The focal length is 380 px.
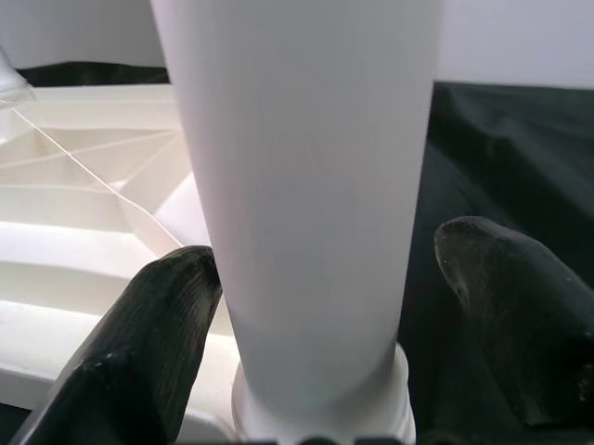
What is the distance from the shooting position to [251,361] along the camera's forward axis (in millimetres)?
85

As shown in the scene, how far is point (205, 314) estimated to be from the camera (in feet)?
0.27

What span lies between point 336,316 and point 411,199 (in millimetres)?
26

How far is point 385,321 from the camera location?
79 mm

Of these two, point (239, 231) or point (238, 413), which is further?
point (238, 413)

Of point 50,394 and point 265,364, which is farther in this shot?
point 265,364

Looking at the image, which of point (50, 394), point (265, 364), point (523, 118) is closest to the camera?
point (50, 394)

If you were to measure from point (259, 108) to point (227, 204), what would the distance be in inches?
0.69

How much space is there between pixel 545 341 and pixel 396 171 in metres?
0.04

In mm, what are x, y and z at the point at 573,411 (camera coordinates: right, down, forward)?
(42, 29, 57)

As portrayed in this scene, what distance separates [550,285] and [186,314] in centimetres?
6.6

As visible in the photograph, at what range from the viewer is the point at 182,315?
0.07 meters

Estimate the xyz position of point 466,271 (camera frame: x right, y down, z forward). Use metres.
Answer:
(0.037, 0.012, 0.083)

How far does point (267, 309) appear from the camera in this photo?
72 mm

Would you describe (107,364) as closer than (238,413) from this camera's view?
Yes

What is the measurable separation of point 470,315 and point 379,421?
0.03 meters

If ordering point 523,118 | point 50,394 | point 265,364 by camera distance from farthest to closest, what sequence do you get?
point 523,118, point 265,364, point 50,394

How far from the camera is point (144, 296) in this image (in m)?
0.07

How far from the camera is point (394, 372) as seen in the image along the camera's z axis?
0.09 m

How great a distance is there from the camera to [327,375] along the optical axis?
0.08 meters

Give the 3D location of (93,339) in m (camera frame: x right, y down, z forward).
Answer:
(-0.033, 0.020, 0.060)

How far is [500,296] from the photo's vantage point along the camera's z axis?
0.231 feet

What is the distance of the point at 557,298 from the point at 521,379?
15 mm
